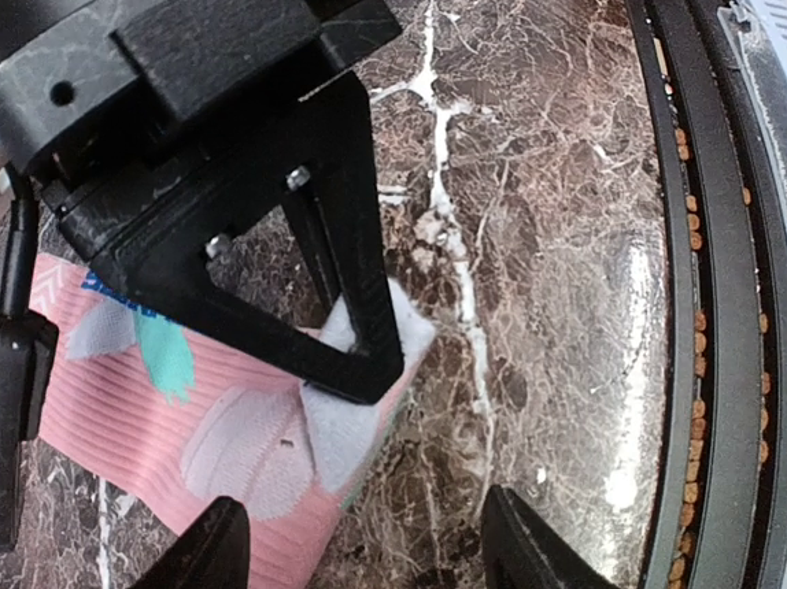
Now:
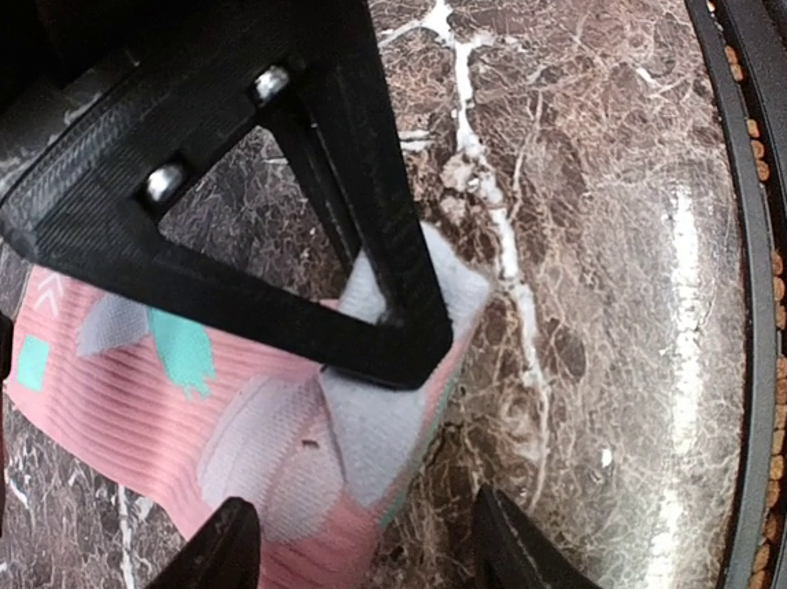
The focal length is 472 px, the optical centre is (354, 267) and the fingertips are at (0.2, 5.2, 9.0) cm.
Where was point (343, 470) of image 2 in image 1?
[313, 464]
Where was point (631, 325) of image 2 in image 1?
[567, 366]
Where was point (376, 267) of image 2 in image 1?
[351, 310]
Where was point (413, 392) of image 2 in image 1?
[371, 406]
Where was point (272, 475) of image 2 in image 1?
[254, 467]
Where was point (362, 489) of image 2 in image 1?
[329, 478]
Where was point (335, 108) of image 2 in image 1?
[336, 195]
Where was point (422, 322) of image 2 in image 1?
[382, 354]
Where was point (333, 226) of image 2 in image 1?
[319, 274]
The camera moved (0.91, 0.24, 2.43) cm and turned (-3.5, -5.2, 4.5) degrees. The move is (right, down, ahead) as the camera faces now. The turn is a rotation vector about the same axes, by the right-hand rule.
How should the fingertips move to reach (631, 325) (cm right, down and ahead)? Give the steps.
Same point in image 1: (567, 366)
Lens distortion: too large to triangulate
Depth ≈ 12.1 cm
Right of the camera ≈ 8.1 cm
Down from the camera ≈ 1.7 cm
Offset = (right, down, depth) − fingertips = (8.1, 1.7, 12.1) − (0.2, 5.2, 9.0) = (7.9, -3.5, 3.1) cm
Is that point where the fingertips would close? no
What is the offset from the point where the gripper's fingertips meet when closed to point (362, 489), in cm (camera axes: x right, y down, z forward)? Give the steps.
Same point in image 1: (329, 478)
Lens distortion: too large to triangulate
Depth ≈ 8.7 cm
Right of the camera ≈ 0.2 cm
Down from the camera ≈ 4.4 cm
Offset = (right, down, depth) − fingertips = (0.2, 4.4, 8.7) − (0.2, 5.2, 9.0) = (0.0, -0.8, -0.3) cm
Is that point where the fingertips would close? yes
